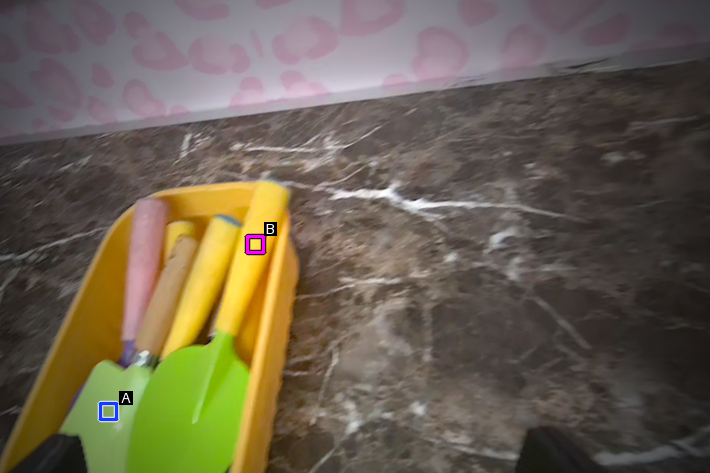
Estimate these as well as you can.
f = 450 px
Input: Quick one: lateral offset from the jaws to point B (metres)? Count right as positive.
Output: -0.028
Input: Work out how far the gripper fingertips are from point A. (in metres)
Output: 0.261
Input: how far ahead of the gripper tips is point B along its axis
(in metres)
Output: 0.205
